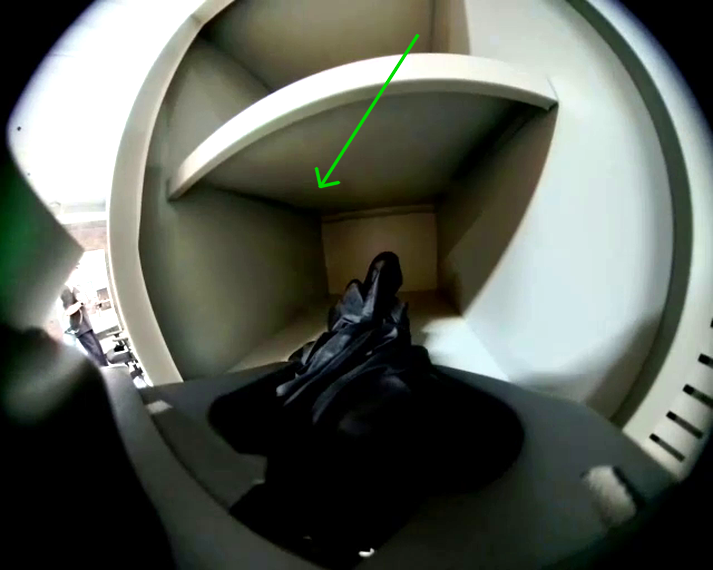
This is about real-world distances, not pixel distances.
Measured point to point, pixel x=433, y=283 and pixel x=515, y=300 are 10.9 inches apart.
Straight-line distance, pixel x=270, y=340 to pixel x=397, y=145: 10.8 inches.
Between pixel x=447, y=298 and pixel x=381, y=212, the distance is 9.3 inches.
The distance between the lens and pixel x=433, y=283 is 15.1 inches.
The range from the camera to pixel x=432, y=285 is 15.2 inches.
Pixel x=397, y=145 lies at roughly 4.7 inches from the camera.
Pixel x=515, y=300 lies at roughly 4.4 inches from the camera.
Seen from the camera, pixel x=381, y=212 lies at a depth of 14.4 inches.
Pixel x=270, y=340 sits 8.6 inches from the camera.
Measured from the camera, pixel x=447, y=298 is 12.0 inches away.
